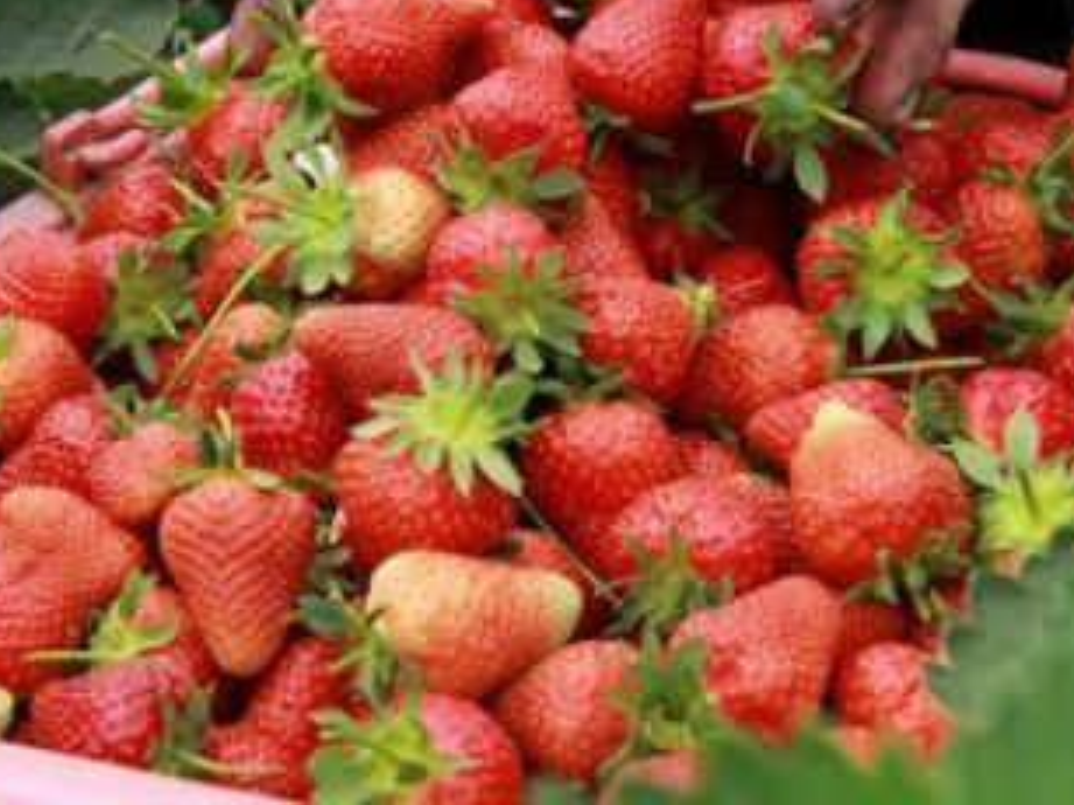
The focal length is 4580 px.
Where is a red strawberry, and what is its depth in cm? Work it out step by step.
Pixel: (432, 467)
Opposite edges: (351, 551), (519, 376)
Size in pixels = √((519 − 351)² + (551 − 376)²) = 243 px
Real size ≈ 5.5 cm
Depth = focal length × real size / size in pixels = 4580 × 5.5 / 243 = 103.7 cm
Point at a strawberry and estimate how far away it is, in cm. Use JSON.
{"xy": [26, 586], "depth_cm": 105.2}
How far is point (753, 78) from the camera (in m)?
1.126
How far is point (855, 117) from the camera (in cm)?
114.6
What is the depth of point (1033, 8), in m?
1.607
